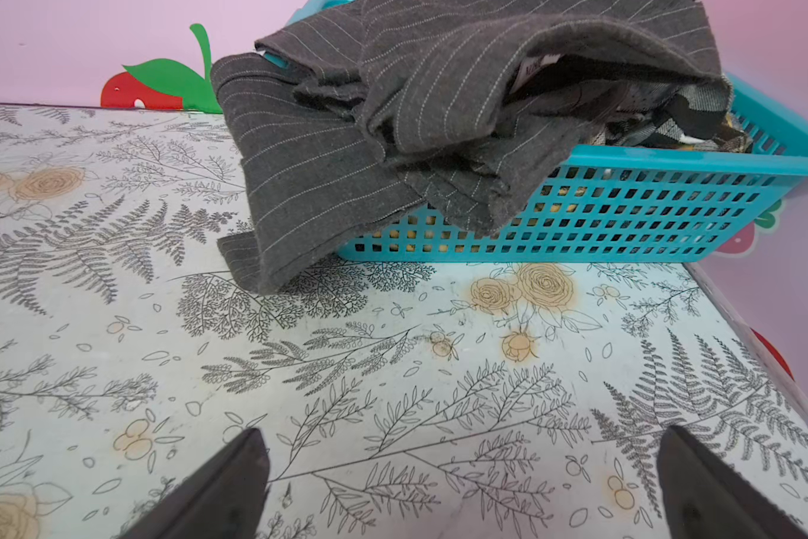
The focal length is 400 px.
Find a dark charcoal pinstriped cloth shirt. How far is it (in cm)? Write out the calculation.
Position in the image: (392, 121)
Endpoints: (232, 135), (702, 7)
Apparent size = √((702 − 232)² + (135 − 7)²) = 487 px
Actual size ≈ 22.2 cm
Depth = focal length × actual size ÷ apparent size = 400 × 22.2 ÷ 487 = 18.2 cm
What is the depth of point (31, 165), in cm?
30.2
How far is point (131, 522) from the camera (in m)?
0.154
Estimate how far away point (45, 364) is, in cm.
19.4
